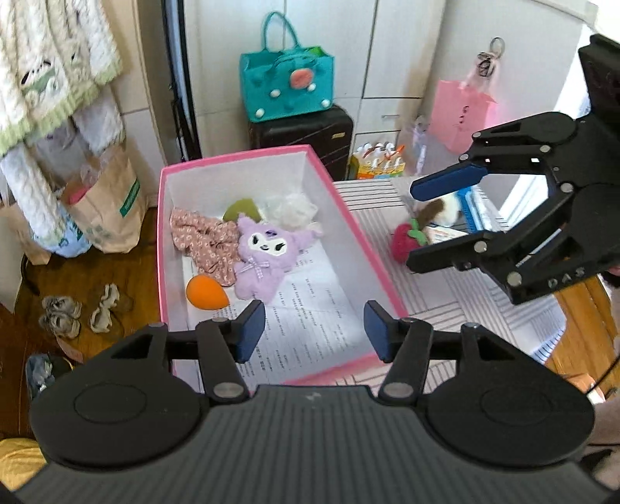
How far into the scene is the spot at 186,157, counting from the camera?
1297 mm.

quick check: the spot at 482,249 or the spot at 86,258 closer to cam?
The spot at 482,249.

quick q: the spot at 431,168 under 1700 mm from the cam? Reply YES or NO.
YES.

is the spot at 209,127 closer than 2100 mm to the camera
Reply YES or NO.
YES.

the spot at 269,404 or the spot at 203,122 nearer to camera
The spot at 269,404.

